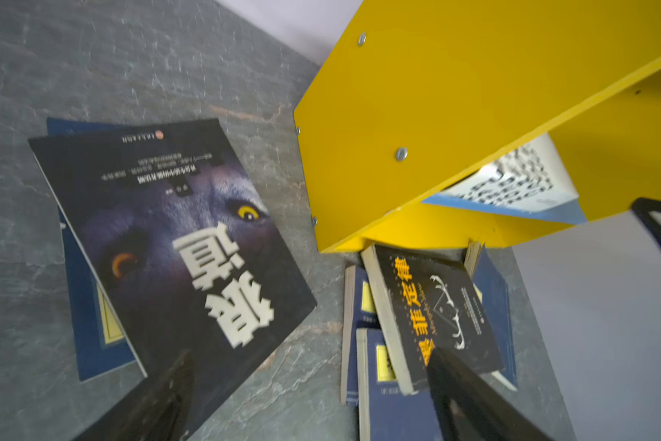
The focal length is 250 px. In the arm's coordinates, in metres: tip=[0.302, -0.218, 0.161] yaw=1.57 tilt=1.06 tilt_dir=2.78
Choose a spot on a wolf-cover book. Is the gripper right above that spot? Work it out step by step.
Wolf-cover book: at (176, 233)
Going straight down, the gripper lands at: (222, 367)
Error right in the picture ≈ -0.047 m
Error up in the picture ≈ 0.088 m
Picture right, in the arm's axes = (cos(yaw), sin(yaw)) = (cos(1.57), sin(1.57)) = (0.001, 1.000)
Picture up, in the arm's axes = (-sin(yaw), cos(yaw)) = (-1.000, 0.001)
Move = error right × picture right + error up × picture up = -0.047 × (0.001, 1.000) + 0.088 × (-1.000, 0.001) = (-0.088, -0.047) m
New position = tip + move = (0.302, -0.218) + (-0.088, -0.047) = (0.214, -0.265) m
Distance to move = √((-0.088)² + (-0.047)²) = 0.100 m
Lined up (within 0.02 m)? 0.100 ≥ 0.02, so no
